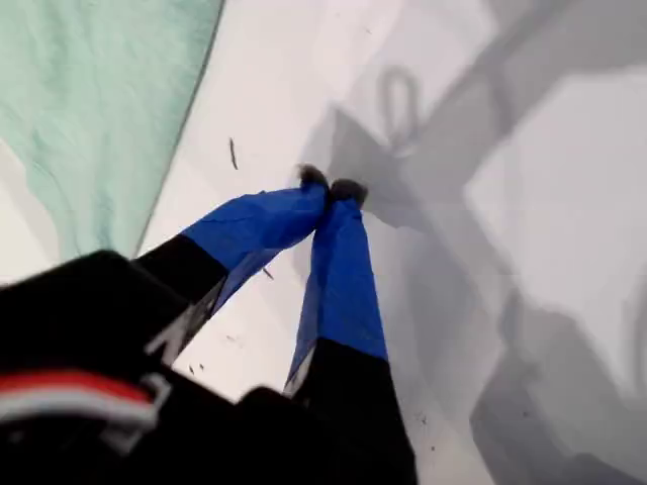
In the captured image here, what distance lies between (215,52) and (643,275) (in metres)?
0.142

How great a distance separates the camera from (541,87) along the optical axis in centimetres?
11.6

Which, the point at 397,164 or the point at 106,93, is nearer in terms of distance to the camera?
the point at 397,164

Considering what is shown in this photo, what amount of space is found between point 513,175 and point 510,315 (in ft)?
0.143

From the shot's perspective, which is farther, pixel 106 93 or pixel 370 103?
pixel 106 93

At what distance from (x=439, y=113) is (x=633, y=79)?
44 mm

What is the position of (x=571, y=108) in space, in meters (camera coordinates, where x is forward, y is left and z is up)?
(0.114, -0.057, 0.031)

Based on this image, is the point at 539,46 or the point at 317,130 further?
the point at 317,130

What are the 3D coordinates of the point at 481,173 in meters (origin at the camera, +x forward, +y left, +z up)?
(0.133, -0.043, 0.019)

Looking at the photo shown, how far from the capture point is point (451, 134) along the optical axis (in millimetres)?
133

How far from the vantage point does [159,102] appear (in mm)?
190

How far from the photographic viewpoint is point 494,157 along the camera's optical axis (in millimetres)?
129

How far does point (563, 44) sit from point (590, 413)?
0.102 meters

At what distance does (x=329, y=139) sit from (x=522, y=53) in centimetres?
6.1

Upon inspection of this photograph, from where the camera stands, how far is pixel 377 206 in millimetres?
157

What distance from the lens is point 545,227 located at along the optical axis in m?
0.129

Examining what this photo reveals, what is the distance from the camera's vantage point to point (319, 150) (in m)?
0.161

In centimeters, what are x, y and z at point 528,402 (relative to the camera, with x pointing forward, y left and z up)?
(15.5, -6.5, -5.0)

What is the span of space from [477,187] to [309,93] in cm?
5.8

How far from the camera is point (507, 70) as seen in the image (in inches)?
4.65

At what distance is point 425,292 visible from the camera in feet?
0.528
